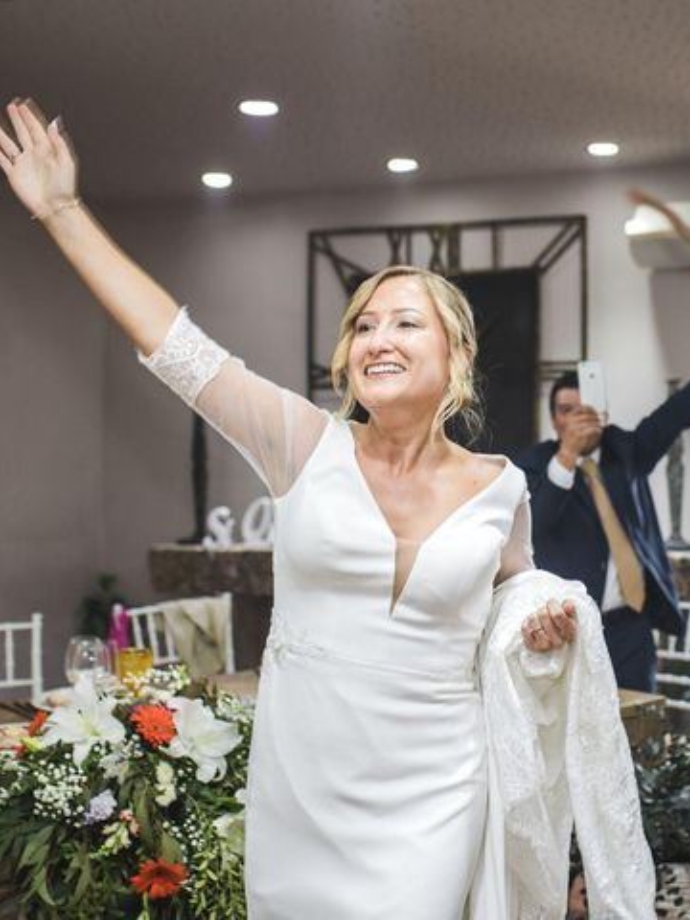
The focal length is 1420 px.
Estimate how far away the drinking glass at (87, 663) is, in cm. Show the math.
Endpoints: (73, 636), (73, 685)
True size ≈ 10.2 cm
Size in pixels = 685 − 636 = 49 px
Depth = focal length × true size ÷ size in pixels = 1420 × 10.2 ÷ 49 = 295.6 cm
